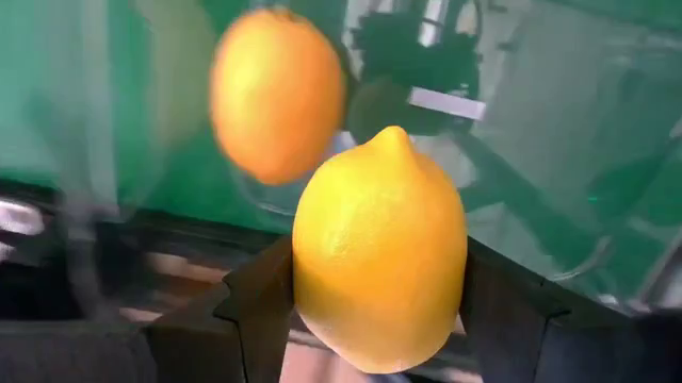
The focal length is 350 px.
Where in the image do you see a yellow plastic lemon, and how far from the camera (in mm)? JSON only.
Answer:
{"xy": [379, 250], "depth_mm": 79}

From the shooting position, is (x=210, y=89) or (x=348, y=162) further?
(x=210, y=89)

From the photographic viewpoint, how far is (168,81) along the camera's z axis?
0.190 metres

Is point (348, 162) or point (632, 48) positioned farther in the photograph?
point (632, 48)

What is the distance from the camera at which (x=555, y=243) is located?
200 millimetres

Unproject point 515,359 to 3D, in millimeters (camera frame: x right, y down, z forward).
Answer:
(35, 34, 70)

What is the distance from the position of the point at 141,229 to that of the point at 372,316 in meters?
0.194

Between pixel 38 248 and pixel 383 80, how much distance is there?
0.703ft

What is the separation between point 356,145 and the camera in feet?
0.619

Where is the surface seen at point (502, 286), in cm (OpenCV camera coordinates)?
(3.4, 2.0, 7.4)

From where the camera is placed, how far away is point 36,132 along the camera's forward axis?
209 millimetres

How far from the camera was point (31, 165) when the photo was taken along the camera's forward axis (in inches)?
8.62

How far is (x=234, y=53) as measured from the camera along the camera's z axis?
130 millimetres

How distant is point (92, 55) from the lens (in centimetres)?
18.7

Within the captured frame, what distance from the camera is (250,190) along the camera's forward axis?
21.2 cm

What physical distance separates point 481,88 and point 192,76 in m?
0.152

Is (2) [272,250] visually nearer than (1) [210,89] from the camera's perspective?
Yes

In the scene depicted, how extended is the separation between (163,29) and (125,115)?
5.6 cm
